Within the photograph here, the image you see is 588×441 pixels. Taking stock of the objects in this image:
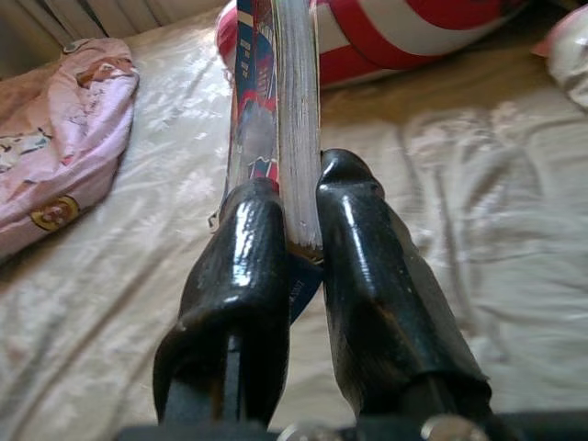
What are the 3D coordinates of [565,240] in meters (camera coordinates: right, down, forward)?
(0.315, 0.025, 0.411)

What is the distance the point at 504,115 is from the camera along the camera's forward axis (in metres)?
0.568

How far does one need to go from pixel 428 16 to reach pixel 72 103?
892 mm

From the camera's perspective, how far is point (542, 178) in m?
0.479

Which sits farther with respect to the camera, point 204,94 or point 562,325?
point 204,94

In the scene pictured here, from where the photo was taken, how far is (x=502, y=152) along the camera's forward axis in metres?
0.523

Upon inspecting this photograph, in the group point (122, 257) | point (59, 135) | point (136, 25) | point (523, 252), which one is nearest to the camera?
point (523, 252)

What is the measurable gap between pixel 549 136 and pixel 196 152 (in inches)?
23.93

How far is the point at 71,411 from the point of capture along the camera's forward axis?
0.451m

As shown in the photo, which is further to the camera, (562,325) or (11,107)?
(11,107)

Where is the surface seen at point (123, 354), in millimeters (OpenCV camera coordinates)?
(-220, 180, 483)

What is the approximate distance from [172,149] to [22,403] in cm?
49.8

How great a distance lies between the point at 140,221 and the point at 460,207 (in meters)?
0.522

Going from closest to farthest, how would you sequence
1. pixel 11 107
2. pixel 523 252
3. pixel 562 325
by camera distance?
pixel 562 325
pixel 523 252
pixel 11 107

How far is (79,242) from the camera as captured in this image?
0.662 meters

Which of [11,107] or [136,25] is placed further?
[136,25]

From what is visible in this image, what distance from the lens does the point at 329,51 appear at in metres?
0.640

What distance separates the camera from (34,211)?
25.81 inches

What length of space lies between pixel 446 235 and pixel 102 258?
0.538 m

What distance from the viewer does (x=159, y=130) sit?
0.835m

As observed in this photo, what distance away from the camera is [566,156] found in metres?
0.485

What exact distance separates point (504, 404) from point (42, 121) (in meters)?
1.165

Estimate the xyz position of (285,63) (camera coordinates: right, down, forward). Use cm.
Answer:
(-0.1, -3.7, 8.7)
